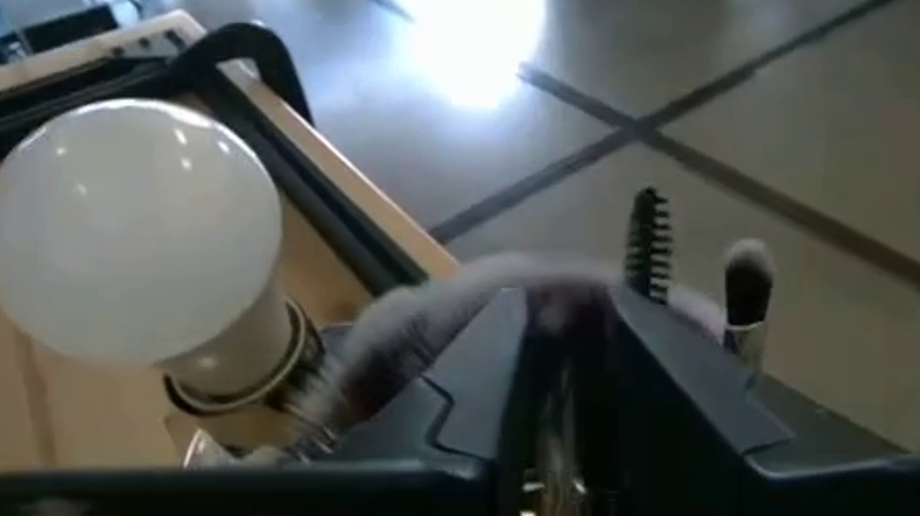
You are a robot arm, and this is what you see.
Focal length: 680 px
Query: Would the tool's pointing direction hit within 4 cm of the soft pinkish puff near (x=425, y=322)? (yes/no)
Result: yes
